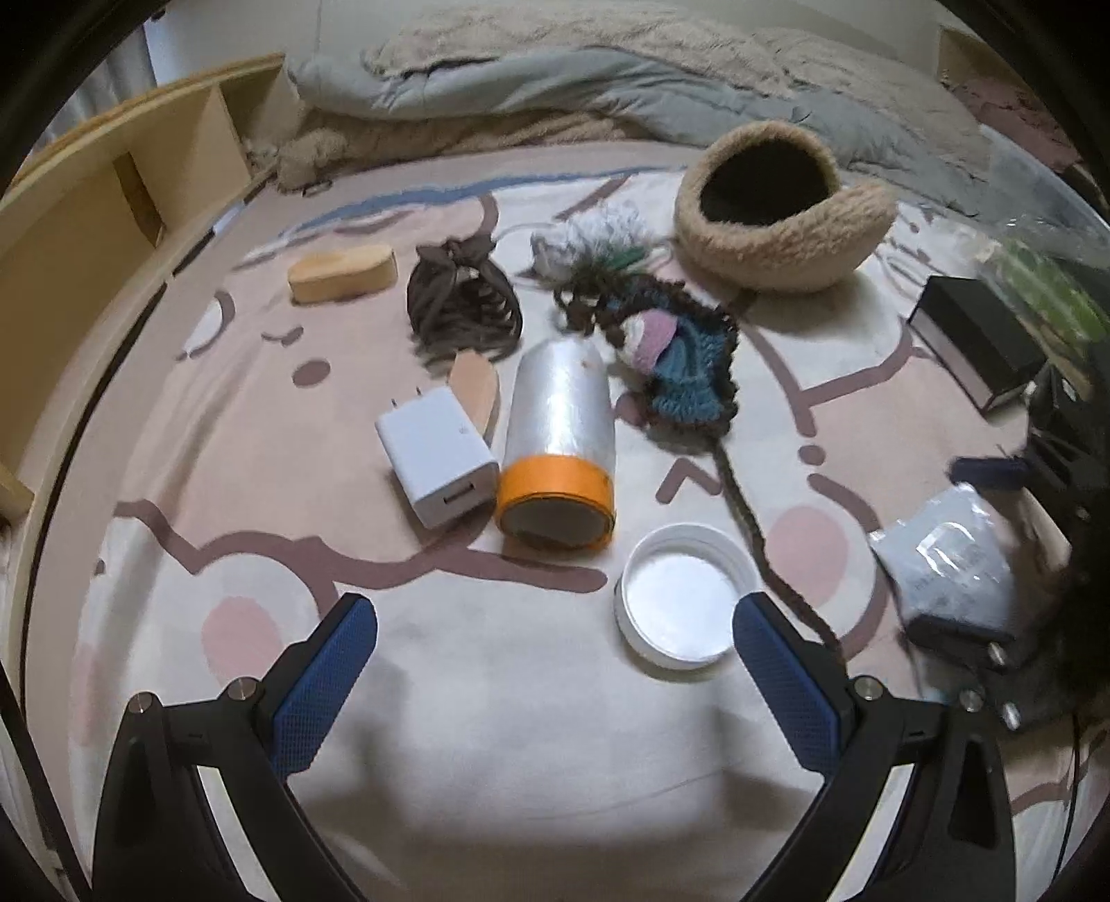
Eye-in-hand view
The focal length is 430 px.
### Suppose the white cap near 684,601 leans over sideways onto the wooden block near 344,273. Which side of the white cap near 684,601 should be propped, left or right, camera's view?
left

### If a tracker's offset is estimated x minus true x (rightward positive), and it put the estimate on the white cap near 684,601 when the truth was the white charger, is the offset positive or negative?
positive

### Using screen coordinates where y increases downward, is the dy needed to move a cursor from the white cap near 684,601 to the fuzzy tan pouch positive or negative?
negative

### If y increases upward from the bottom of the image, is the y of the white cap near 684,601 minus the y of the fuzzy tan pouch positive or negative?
negative

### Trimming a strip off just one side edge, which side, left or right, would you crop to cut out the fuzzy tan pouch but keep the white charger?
right

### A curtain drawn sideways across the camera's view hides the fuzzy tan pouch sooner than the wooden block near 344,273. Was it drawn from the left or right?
right

